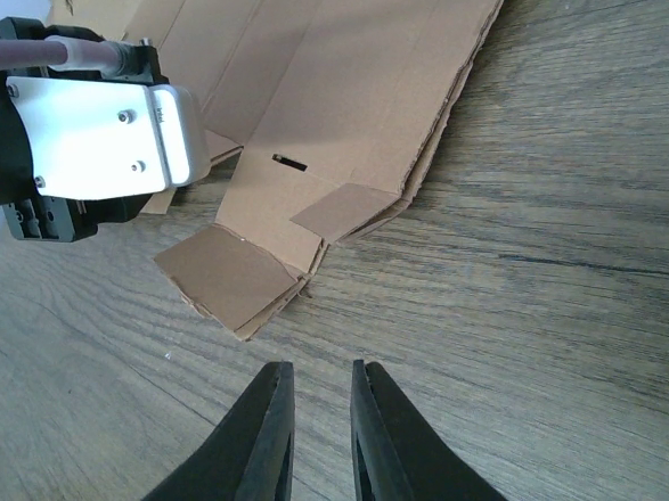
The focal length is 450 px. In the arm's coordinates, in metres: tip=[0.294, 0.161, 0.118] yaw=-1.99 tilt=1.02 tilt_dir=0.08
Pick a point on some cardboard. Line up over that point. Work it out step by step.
Cardboard: at (325, 63)
Spot straight below the gripper: (487, 402)
Offset right in the picture ≈ -0.067 m
Offset up in the picture ≈ 0.197 m
Picture right, in the arm's axes = (cos(yaw), sin(yaw)) = (cos(-1.99), sin(-1.99)) = (-0.407, -0.913)
Picture up, in the arm's axes = (-sin(yaw), cos(yaw)) = (0.913, -0.407)
Move = offset right × picture right + offset up × picture up = -0.067 × (-0.407, -0.913) + 0.197 × (0.913, -0.407) = (0.207, -0.019) m
Target = tip + move = (0.294, 0.161) + (0.207, -0.019) = (0.501, 0.142) m
Distance to move = √(0.207² + (-0.019)²) = 0.208 m
Already lined up (within 0.02 m)? 0.208 ≥ 0.02, so no
